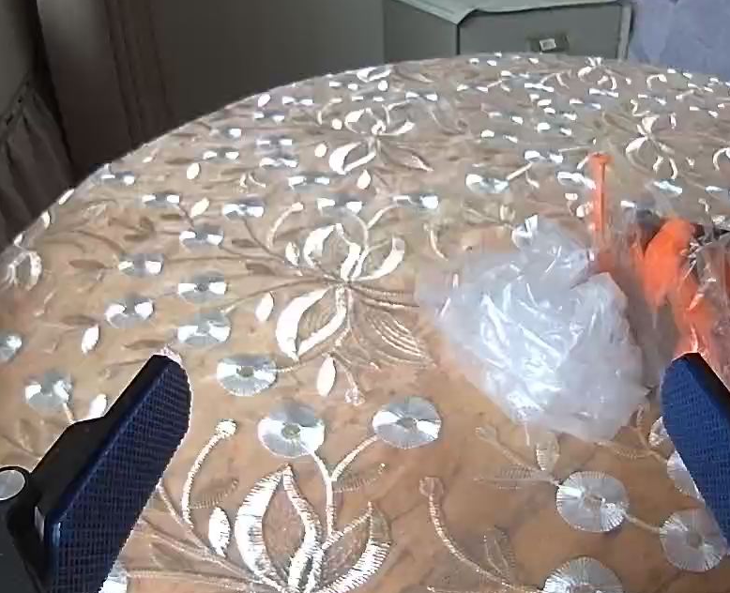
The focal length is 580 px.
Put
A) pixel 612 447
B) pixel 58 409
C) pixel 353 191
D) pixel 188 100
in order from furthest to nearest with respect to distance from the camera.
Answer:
pixel 188 100, pixel 353 191, pixel 58 409, pixel 612 447

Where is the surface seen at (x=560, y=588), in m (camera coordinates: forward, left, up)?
(0.160, -0.058, -0.095)

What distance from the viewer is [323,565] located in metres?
0.17

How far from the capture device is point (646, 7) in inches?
42.30

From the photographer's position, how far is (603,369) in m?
0.18

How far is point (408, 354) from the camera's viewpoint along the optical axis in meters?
0.24

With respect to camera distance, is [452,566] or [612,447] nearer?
[452,566]

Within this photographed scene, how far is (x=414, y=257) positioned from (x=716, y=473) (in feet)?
0.71

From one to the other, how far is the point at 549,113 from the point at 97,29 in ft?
1.99

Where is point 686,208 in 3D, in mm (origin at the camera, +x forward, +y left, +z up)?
(304, -191, 48)

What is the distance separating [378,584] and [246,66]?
1284mm

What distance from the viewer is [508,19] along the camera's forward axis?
1034 mm

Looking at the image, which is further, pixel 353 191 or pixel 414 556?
pixel 353 191

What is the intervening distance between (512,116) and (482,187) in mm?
106

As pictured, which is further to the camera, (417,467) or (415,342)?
(415,342)

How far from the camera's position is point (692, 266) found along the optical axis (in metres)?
0.19

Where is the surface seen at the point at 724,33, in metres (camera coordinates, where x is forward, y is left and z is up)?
(0.901, -0.716, 0.506)

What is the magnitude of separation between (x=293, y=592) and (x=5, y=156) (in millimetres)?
557

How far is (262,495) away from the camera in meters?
0.20

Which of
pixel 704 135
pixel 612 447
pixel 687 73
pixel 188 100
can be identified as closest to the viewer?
pixel 612 447

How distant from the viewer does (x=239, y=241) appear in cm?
30.7

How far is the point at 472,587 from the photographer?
16.4cm

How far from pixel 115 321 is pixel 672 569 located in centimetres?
25.4
